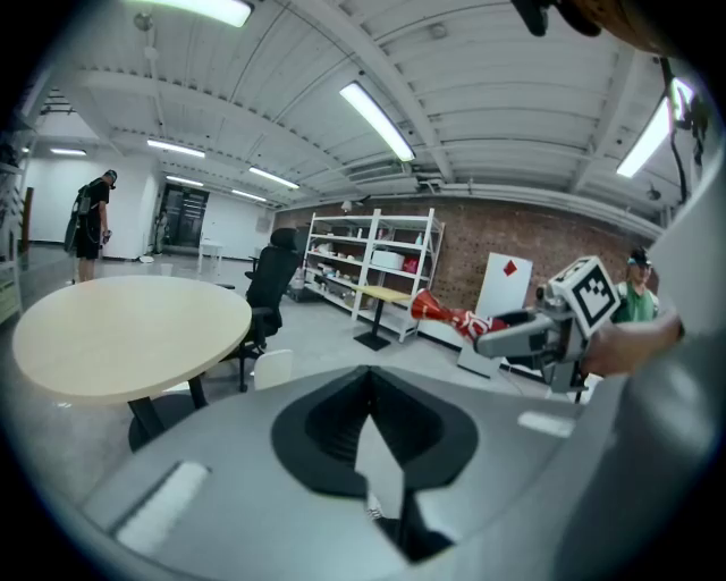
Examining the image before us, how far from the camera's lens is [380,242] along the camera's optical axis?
101.62 inches

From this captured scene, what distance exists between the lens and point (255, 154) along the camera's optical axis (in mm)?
2604

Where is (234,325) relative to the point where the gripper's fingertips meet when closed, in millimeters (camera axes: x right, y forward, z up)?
(-446, 382, -81)

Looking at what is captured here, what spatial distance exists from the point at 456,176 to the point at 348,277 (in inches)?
102.71

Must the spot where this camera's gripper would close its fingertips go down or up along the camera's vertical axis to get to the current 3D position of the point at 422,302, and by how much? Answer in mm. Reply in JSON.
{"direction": "up", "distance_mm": 30}

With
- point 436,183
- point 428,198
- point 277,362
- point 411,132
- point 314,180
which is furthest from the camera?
point 314,180

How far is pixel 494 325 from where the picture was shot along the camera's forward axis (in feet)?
0.612

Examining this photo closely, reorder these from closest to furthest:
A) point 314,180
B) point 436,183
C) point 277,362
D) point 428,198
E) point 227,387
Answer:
point 277,362 → point 227,387 → point 436,183 → point 428,198 → point 314,180

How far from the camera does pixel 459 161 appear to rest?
1.912m

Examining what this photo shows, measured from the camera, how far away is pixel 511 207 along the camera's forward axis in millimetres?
1872

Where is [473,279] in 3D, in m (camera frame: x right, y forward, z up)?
(1.635, 2.245, 0.092)

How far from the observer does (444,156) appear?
6.005ft

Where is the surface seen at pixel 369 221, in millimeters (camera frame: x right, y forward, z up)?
(120, 2969, 1167)

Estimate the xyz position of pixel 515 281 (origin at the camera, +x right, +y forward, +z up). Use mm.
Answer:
(1638, 1460, 42)

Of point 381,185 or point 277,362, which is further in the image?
point 381,185

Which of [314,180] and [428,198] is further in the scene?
[314,180]

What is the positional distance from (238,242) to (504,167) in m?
7.166

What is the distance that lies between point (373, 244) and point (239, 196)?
530.1 cm

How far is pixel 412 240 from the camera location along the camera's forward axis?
9.443 ft

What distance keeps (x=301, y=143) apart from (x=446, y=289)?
10.675 feet

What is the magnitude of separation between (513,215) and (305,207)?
5.311 metres

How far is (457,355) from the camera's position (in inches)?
85.08

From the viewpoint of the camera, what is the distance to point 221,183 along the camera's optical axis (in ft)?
12.280

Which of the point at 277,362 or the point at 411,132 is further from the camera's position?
the point at 411,132

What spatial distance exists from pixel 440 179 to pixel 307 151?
213.6 centimetres

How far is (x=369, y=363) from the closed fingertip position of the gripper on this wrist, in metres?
1.706

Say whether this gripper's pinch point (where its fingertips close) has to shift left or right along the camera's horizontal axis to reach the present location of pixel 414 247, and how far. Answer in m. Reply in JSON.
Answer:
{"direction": "right", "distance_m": 0.688}
